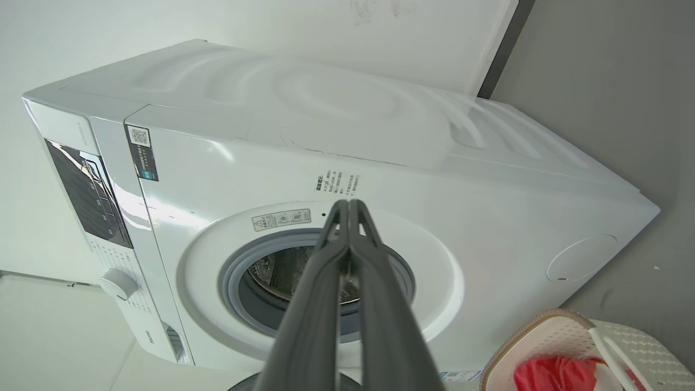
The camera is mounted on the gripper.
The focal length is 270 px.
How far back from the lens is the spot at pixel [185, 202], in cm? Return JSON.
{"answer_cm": 32.9}
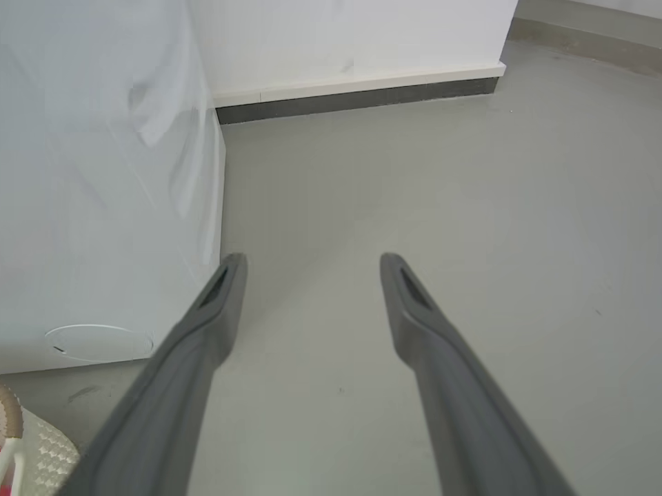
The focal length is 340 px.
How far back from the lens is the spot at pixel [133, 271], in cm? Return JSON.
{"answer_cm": 28.4}
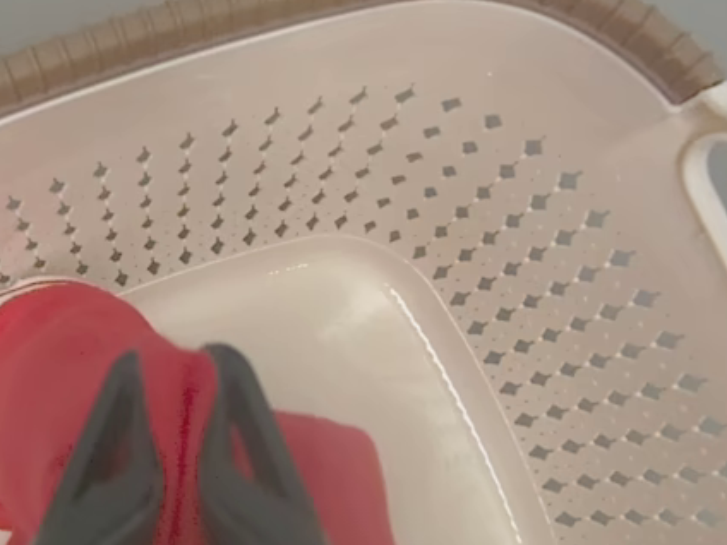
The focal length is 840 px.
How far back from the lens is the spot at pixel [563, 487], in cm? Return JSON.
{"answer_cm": 32.0}
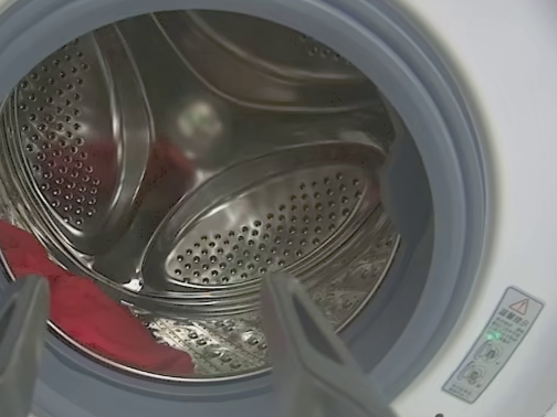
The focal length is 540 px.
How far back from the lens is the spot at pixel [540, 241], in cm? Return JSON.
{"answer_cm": 34.8}
